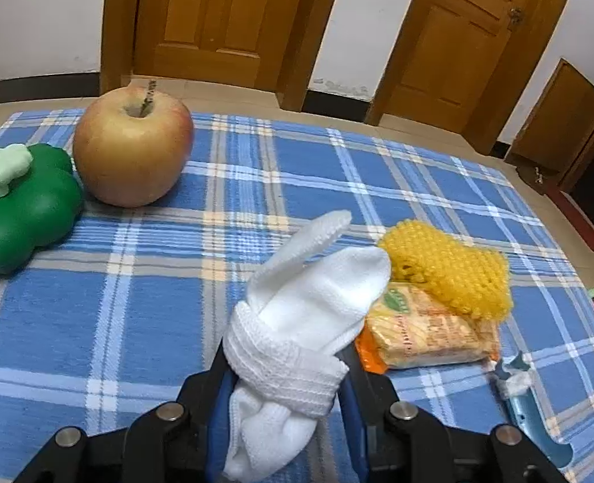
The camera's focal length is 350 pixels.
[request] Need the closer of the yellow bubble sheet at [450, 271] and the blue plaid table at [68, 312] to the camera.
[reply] The blue plaid table
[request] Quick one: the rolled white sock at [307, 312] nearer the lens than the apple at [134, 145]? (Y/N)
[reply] Y
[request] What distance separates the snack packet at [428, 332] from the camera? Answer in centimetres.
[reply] 15.0 centimetres
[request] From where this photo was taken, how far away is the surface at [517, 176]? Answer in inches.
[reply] 79.7 inches
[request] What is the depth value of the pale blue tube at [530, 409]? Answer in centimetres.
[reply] 14.6 centimetres
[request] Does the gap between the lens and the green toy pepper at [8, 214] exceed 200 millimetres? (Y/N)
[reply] N
